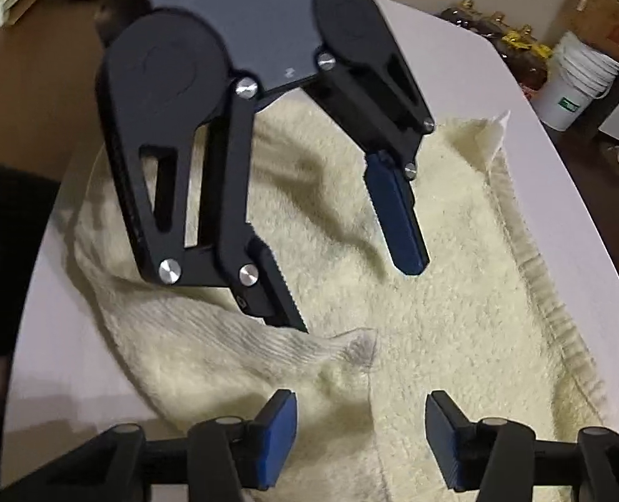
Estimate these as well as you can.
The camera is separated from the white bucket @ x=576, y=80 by 164.2 cm.
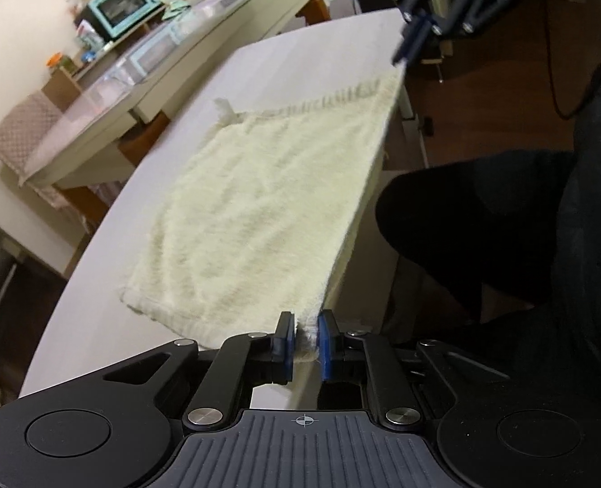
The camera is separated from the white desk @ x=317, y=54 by 41.6 cm.
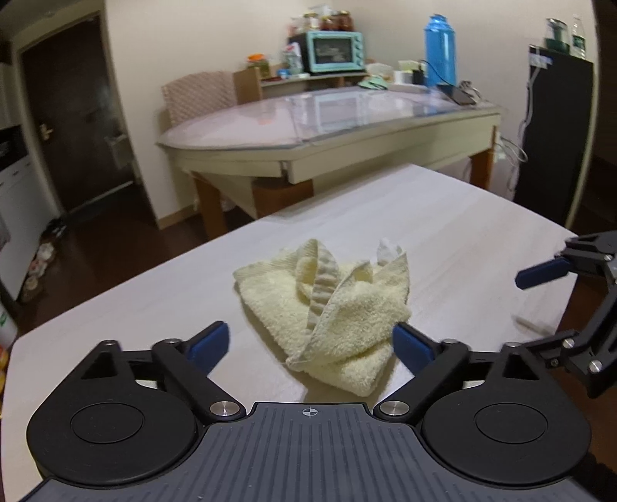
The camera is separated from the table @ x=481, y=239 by 31.5 cm.
